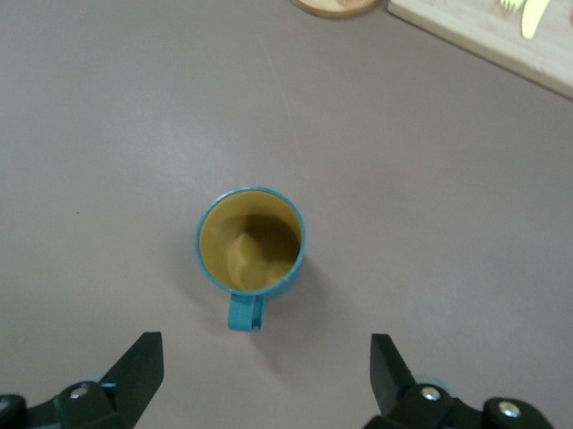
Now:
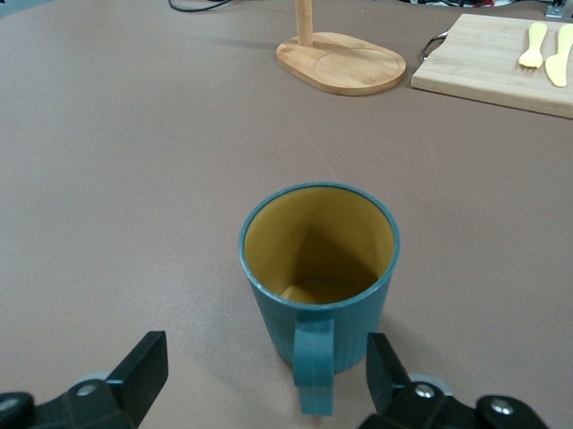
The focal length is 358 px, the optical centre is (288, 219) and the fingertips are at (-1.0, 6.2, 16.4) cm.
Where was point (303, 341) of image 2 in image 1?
[234, 309]
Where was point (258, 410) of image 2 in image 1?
[216, 320]
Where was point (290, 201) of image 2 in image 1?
[233, 197]
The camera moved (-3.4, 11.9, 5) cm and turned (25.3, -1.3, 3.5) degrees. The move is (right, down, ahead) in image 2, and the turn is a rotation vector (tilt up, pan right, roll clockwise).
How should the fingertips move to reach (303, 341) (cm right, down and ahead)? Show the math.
Same point in image 1: (234, 309)
Lens distortion: small
With the camera's turn undone = (234, 309) rotated by (-25.3, 1.3, -3.5) degrees = (242, 517)
Parallax in y = 517 − 341 = 176 px
Pixels from centre = 517 − 219 = 298 px
Depth = (focal length × move down − pixels from centre × move ahead) / parallax = (358 × 11.9 − 298 × 5) / 176 = (4260.2 − 1490) / 176 = 2770.2 / 176 = 15.7 cm
Right of the camera = (x − centre x) × depth / focal length = (303 − 288) × 15.7 / 358 = 0.7 cm
Down from the camera = (y − centre y) × depth / focal length = (341 − 219) × 15.7 / 358 = 5.4 cm
From the fingertips = (right, down, depth) − fingertips = (0.7, 5.4, 15.7) − (-1.0, 6.2, 16.4) = (1.7, -0.8, -0.7) cm
Between the fingers? yes
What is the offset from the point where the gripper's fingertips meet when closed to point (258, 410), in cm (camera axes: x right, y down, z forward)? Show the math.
Same point in image 1: (216, 320)
Lens distortion: small
With the camera's turn undone = (216, 320) rotated by (-25.3, 1.3, -3.5) degrees = (219, 535)
Parallax in y = 535 − 410 = 125 px
Pixels from centre = 535 − 219 = 316 px
Depth = (focal length × move down − pixels from centre × move ahead) / parallax = (358 × 11.9 − 316 × 5) / 125 = (4260.2 − 1580) / 125 = 2680.2 / 125 = 21.4 cm
Right of the camera = (x − centre x) × depth / focal length = (258 − 288) × 21.4 / 358 = -1.8 cm
Down from the camera = (y − centre y) × depth / focal length = (410 − 219) × 21.4 / 358 = 11.4 cm
From the fingertips = (right, down, depth) − fingertips = (-1.8, 11.4, 21.4) − (-1.0, 6.2, 16.4) = (-0.8, 5.2, 5.0) cm
Between the fingers? no
